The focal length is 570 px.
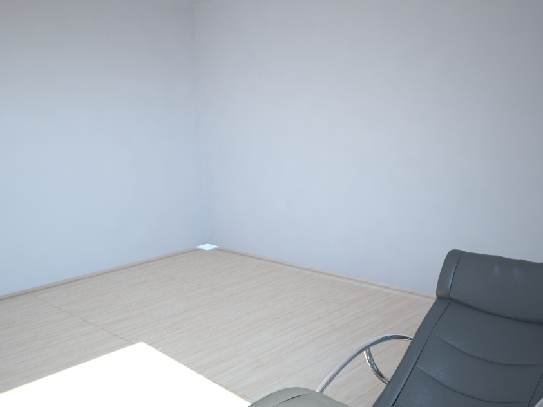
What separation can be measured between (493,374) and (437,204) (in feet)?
8.48

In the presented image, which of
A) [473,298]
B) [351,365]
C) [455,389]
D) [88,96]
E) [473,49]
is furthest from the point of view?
[88,96]

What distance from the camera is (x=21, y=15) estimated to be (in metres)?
5.31

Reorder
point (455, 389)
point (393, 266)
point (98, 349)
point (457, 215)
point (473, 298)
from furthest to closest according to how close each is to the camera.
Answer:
1. point (393, 266)
2. point (457, 215)
3. point (98, 349)
4. point (473, 298)
5. point (455, 389)

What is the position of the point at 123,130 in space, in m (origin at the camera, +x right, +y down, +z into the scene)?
(-1.61, -0.79, 6.19)

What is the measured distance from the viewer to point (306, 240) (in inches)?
238

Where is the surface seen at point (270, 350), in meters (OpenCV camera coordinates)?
(-0.01, 1.06, 4.11)

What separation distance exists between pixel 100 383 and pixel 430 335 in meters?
2.16

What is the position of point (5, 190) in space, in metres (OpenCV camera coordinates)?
(-2.50, -0.12, 5.35)

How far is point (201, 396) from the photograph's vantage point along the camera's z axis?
3478 millimetres

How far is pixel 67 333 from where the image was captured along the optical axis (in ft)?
14.9

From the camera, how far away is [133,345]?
4.26m

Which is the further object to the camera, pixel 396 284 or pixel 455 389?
pixel 396 284

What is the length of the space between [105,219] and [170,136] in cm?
125

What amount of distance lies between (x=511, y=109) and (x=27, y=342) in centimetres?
413

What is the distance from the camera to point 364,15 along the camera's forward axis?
17.0 ft

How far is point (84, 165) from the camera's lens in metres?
5.91

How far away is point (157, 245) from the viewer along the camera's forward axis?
6.66 metres

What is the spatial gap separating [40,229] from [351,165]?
10.2ft

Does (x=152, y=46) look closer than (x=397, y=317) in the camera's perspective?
No

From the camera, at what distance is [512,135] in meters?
4.41

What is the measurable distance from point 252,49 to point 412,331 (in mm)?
3454

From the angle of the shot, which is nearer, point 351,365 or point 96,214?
point 351,365
